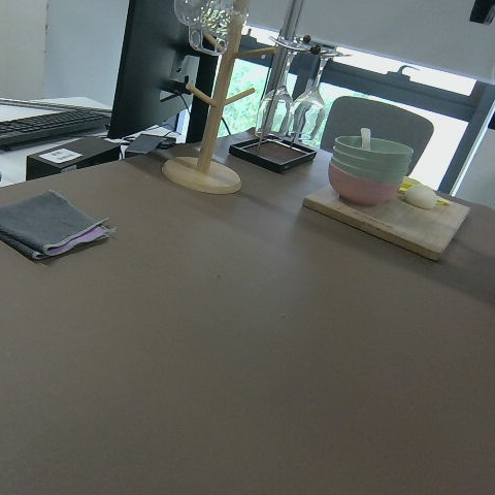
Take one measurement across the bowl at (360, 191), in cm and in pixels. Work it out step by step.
Actual span ≈ 11.3 cm
Edge pixels: (329, 177), (392, 198)
Span in pixels = √((392 − 329)² + (198 − 177)²) = 66 px
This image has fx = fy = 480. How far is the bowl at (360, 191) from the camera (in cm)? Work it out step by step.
Depth = focal length × actual span ÷ span in pixels = 480 × 11.3 ÷ 66 = 82.2 cm
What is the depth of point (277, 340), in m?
0.499
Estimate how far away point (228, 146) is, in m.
1.105
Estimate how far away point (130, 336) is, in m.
0.460
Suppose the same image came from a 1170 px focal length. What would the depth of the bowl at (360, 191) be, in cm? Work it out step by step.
Depth = focal length × actual span ÷ span in pixels = 1170 × 11.3 ÷ 66 = 200.3 cm
